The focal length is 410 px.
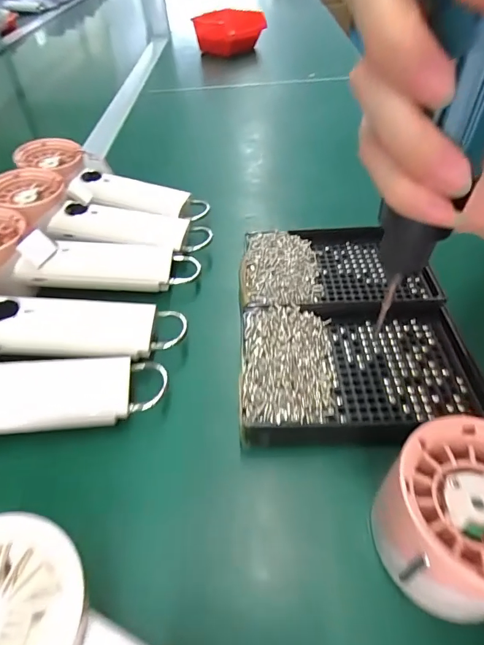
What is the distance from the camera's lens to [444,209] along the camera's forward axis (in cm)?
14.8

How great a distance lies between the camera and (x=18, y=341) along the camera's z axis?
0.854 ft

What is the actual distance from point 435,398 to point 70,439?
0.215m

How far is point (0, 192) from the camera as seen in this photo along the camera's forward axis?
0.343 m

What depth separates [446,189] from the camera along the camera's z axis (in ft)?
0.469

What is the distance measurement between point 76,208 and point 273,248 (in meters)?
0.179

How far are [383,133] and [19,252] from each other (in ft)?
0.849

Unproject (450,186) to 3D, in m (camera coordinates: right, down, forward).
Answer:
(0.072, -0.047, 0.142)

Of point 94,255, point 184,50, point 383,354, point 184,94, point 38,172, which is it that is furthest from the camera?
point 184,50

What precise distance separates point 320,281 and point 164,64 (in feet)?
3.091

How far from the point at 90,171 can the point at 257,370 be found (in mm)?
282

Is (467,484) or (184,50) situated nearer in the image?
(467,484)

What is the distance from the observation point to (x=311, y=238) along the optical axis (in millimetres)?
341

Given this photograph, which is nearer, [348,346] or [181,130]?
[348,346]

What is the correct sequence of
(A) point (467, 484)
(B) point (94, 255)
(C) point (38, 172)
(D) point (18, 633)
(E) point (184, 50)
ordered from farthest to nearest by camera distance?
1. (E) point (184, 50)
2. (C) point (38, 172)
3. (B) point (94, 255)
4. (A) point (467, 484)
5. (D) point (18, 633)

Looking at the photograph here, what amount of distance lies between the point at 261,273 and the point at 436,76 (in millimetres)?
186

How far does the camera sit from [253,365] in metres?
0.245

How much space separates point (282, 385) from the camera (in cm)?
23.5

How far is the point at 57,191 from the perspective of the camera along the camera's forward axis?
1.112ft

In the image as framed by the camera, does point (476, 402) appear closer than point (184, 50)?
Yes

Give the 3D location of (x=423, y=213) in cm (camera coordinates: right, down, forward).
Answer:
(6.6, -4.0, 15.1)

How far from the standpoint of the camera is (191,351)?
0.994 feet

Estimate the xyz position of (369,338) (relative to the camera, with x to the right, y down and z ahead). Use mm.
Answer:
(83, 10, 272)
